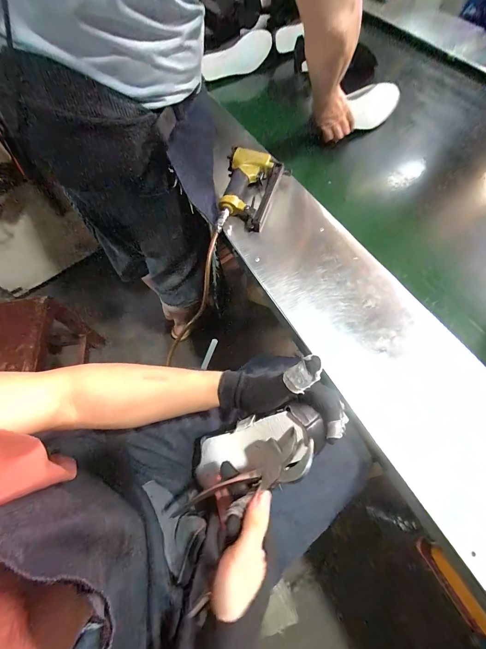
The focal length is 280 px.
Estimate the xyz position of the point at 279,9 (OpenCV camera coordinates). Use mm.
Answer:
(124, -1066, 945)

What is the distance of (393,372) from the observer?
17.90 inches

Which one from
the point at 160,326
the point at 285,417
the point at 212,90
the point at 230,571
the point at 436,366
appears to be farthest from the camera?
the point at 160,326

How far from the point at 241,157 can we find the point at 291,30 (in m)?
0.776

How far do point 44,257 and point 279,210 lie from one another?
3.376 feet

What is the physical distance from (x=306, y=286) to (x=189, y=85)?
37.7cm

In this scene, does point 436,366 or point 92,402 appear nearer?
point 92,402

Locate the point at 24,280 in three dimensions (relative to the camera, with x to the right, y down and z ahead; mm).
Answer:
(-941, -189, 1199)

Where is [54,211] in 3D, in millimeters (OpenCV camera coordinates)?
(-665, -399, 982)

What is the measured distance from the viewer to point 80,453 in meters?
0.411

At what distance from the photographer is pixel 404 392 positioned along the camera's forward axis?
445 millimetres

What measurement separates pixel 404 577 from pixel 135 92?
1.432 m

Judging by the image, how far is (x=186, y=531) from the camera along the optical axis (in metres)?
0.383

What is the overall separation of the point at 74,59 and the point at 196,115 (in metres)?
0.182

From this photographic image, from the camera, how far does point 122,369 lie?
0.359m

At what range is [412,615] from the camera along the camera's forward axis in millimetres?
853

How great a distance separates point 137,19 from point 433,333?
0.614 m

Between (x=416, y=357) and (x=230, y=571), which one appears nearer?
(x=230, y=571)

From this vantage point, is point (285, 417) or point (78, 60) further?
point (78, 60)

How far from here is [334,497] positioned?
0.396 metres

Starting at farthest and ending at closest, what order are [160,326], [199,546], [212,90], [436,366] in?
[160,326]
[212,90]
[436,366]
[199,546]

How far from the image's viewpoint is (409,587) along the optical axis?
0.888 meters

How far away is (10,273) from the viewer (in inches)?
44.68
